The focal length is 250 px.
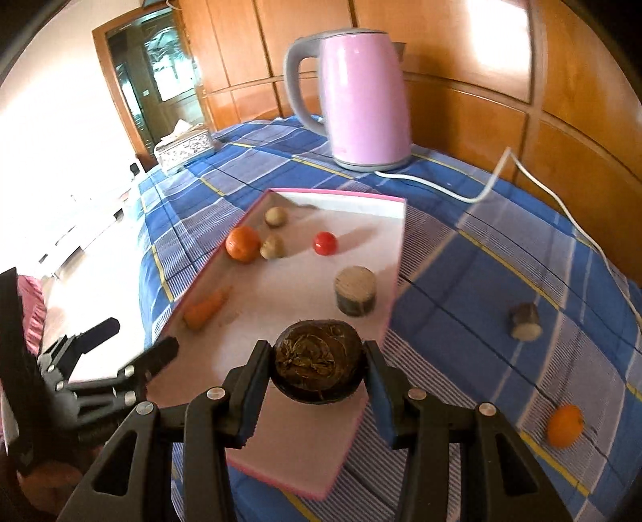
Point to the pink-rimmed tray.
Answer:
(345,445)

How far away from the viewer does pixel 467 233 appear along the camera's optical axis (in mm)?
257

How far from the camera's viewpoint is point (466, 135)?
0.34m

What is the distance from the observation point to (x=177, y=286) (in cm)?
27.3

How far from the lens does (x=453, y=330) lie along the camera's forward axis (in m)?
0.19

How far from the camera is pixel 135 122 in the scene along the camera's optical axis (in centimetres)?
157.1

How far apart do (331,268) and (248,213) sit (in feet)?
0.43

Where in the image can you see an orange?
(566, 425)

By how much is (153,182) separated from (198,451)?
2.596ft

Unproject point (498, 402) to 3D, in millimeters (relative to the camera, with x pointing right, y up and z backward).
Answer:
(151, -102, -144)

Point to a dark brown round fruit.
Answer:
(316,363)

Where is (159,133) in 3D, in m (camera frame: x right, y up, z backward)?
(-2.572, 2.404, -2.921)

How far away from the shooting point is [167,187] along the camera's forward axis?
512 millimetres

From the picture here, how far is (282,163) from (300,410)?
1.432 feet

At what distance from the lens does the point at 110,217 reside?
5.705 ft

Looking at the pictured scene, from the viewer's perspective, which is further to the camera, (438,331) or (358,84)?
(358,84)

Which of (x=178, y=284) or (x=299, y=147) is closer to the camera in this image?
(x=178, y=284)

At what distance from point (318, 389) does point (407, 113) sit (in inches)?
15.71

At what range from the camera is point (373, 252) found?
25.5 centimetres

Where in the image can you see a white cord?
(494, 176)

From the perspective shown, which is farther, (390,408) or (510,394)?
(510,394)
